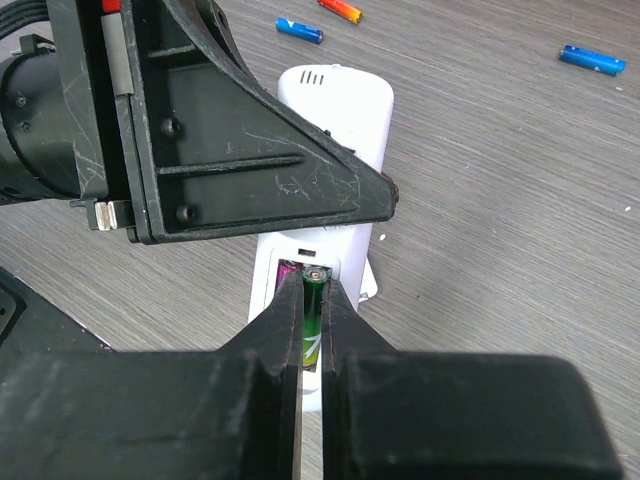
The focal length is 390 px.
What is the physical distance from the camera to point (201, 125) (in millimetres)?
136

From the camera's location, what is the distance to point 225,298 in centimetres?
31.5

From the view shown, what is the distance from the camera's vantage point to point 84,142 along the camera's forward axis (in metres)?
0.12

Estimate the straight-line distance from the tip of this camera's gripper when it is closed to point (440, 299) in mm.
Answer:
166

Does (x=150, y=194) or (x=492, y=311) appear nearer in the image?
(x=150, y=194)

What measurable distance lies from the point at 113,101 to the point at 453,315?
247 mm

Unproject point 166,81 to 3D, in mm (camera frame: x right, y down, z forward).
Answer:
(-53, -54, 134)

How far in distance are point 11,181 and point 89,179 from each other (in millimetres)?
51

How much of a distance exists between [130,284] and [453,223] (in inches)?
10.60

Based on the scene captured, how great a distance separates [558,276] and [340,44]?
25.0 cm

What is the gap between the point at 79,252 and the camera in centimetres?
34.5

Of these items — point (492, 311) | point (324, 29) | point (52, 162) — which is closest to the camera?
point (52, 162)

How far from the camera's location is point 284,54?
1.109 ft

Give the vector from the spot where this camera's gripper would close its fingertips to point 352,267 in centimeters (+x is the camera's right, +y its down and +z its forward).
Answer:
(1.5, -0.7, 0.4)

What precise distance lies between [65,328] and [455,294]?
0.33 metres

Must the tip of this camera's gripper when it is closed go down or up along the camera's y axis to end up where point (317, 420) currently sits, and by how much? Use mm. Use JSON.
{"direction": "down", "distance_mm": 116}

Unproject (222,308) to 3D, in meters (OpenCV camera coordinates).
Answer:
(-0.080, 0.055, 0.314)

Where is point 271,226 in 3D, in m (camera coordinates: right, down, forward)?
(-0.017, -0.005, 0.134)

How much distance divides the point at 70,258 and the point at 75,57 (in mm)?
278

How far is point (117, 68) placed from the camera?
12.7cm

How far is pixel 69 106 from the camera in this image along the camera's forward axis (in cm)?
12.4

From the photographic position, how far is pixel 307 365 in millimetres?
156

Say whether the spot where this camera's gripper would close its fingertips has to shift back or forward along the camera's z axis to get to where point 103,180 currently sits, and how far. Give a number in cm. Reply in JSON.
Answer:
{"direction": "back", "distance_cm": 2.3}

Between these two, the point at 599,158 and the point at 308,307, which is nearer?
the point at 308,307

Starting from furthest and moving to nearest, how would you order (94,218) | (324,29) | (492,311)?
(324,29), (492,311), (94,218)

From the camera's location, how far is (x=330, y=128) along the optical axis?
141mm

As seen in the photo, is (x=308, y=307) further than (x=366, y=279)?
No
